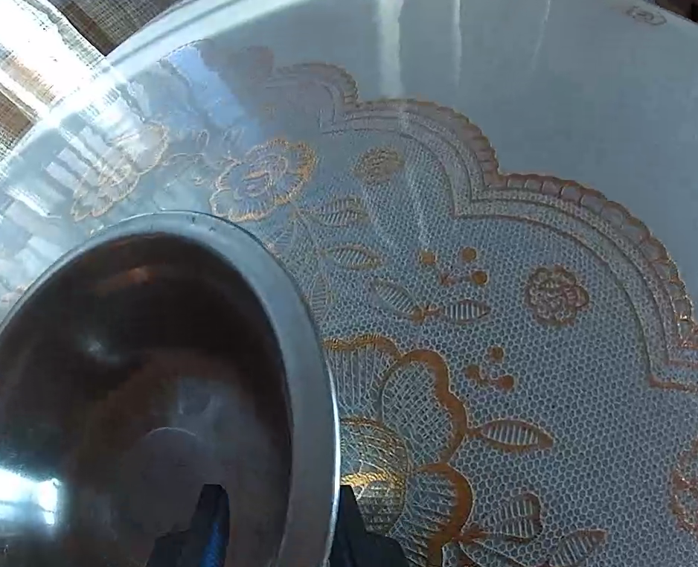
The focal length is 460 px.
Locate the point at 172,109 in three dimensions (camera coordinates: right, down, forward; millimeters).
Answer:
(-125, -137, 309)

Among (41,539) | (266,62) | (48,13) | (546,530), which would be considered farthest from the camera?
(48,13)

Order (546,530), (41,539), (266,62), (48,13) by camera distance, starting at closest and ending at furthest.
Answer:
1. (546,530)
2. (41,539)
3. (266,62)
4. (48,13)

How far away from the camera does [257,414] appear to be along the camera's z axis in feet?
0.45

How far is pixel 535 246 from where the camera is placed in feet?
0.49

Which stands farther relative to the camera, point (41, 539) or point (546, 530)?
point (41, 539)

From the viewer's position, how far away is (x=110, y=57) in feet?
1.63

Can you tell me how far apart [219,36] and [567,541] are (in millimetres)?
428

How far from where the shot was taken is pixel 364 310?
0.524 ft

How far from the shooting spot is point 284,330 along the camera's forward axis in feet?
0.32

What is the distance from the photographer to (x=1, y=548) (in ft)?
0.37

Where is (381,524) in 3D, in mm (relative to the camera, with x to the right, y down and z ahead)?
(11, 68, 119)

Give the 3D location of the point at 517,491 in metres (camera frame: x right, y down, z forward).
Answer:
(0.049, 0.055, 0.112)

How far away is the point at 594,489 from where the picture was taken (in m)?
0.10

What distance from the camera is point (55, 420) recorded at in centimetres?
15.0

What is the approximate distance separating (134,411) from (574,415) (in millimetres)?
153

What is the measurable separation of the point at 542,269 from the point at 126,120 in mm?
339

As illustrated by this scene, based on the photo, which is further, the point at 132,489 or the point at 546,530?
the point at 132,489

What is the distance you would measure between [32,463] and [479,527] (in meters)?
0.17

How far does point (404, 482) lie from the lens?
123mm

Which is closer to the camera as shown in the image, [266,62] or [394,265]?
[394,265]

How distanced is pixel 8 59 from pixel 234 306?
832mm

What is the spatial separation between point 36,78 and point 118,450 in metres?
0.81
